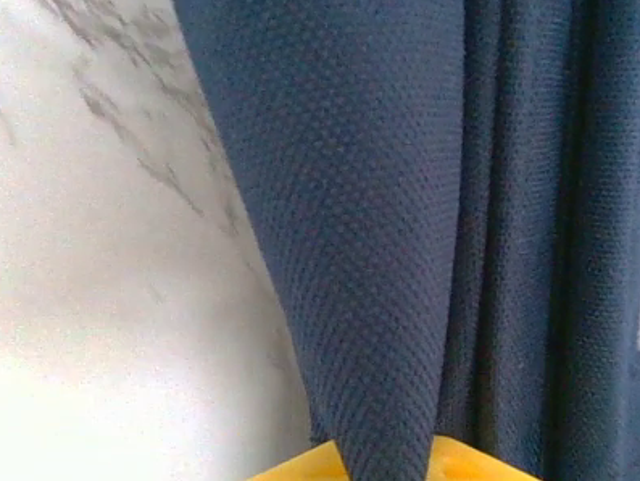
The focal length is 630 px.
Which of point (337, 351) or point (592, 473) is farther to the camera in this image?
point (592, 473)

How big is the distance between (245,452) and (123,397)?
30mm

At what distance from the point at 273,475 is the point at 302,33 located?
0.052 metres

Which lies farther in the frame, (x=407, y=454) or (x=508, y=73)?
(x=508, y=73)

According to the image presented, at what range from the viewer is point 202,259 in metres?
0.123

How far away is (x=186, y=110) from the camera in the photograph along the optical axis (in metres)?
0.118

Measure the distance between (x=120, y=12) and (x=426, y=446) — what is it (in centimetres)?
8.6

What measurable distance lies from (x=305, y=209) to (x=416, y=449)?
0.096 ft

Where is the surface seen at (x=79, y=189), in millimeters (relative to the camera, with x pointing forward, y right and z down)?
(109, -39, -8)

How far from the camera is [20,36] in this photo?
102mm

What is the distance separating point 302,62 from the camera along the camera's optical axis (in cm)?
6.8

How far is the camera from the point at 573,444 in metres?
0.115

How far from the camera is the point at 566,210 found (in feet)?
0.374

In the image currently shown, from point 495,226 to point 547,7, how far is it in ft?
0.126

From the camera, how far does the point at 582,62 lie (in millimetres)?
112

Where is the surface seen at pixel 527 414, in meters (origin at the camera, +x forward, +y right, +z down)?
(0.114, 0.040, 0.033)

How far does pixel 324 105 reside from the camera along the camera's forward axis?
2.68 inches

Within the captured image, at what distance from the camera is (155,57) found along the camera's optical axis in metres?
0.114

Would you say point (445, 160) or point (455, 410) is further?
point (455, 410)

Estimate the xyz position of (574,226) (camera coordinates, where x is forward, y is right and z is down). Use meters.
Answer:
(0.113, 0.048, -0.003)

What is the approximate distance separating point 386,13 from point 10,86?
63 millimetres
